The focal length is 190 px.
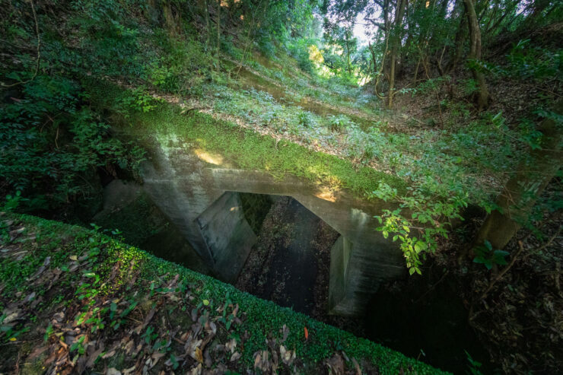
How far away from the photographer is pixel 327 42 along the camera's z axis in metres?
15.8

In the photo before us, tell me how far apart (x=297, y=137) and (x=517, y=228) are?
12.4ft

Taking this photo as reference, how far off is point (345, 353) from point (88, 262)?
3.34 m

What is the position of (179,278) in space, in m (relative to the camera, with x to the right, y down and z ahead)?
(-1.34, 1.21, 2.48)

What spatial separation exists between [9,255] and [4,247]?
0.17m

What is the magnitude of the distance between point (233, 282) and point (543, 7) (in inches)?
586

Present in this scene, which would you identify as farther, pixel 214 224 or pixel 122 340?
pixel 214 224

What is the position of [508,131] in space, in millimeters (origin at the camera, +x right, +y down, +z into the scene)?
(4025, -984, 3328)

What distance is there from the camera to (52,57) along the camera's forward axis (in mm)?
3875

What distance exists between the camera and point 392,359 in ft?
6.88

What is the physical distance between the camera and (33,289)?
2.10 m

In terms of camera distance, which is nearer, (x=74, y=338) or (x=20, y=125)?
(x=74, y=338)

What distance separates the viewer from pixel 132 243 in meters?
4.80

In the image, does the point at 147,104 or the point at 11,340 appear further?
the point at 147,104

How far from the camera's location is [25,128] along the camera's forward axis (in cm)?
348

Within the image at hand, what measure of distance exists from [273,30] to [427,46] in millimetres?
7058

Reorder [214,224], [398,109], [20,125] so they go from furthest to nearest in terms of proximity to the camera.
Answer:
[398,109], [214,224], [20,125]

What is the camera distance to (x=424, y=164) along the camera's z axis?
3691 mm

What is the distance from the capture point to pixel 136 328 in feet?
6.44

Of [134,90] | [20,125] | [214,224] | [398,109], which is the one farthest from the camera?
[398,109]

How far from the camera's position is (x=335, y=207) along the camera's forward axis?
401cm

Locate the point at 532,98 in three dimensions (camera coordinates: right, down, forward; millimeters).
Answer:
(7129, -2524, 5324)

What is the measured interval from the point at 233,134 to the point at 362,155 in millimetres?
2794
